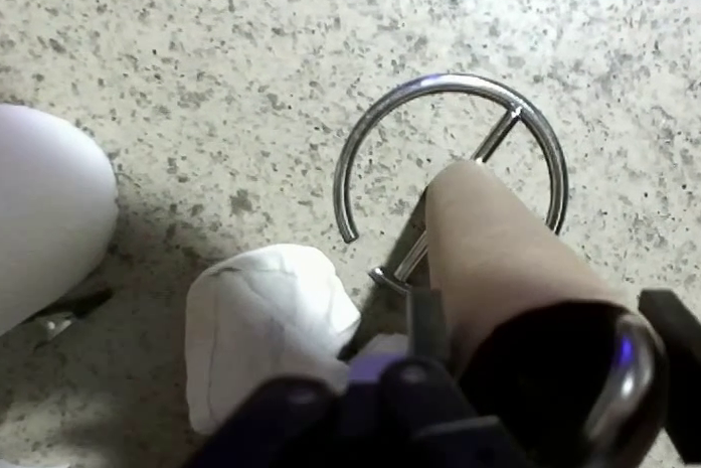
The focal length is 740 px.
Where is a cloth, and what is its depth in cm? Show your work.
Position in the image: (274, 317)
Endpoints: (185, 356), (351, 301)
Apparent size = √((351 − 185)² + (356 − 301)²) = 175 px
True size ≈ 9.9 cm
Depth = focal length × true size / apparent size = 740 × 9.9 / 175 = 41.9 cm
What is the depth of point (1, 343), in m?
0.441
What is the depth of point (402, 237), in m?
0.431
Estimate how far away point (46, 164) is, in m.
0.355
